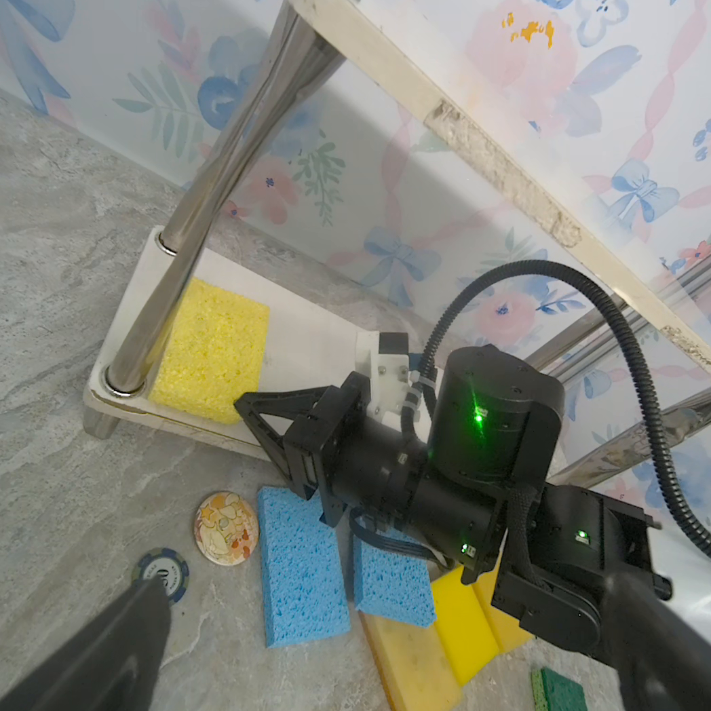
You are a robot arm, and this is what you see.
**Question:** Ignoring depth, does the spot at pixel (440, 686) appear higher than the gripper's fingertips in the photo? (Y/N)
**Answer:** N.

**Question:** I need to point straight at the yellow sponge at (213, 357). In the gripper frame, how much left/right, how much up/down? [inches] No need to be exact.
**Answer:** Go 5in to the left and 4in down.

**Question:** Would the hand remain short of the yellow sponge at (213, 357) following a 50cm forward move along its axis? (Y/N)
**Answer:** N

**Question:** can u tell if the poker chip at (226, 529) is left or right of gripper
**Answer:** Hmm, left.

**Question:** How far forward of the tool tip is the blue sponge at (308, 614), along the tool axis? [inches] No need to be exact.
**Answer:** It's 7in.

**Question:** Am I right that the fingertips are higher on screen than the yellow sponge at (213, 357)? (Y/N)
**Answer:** N.

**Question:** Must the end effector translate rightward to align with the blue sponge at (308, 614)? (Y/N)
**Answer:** N

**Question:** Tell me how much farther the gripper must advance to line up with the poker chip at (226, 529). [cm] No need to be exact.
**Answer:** Close to 22cm.

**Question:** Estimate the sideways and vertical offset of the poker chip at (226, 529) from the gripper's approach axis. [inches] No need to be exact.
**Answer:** The alignment correction needed for the poker chip at (226, 529) in the end effector's frame is 5in to the left and 9in down.

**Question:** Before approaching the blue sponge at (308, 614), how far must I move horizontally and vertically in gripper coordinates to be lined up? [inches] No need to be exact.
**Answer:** The gripper should go 2in to the left and 11in down.

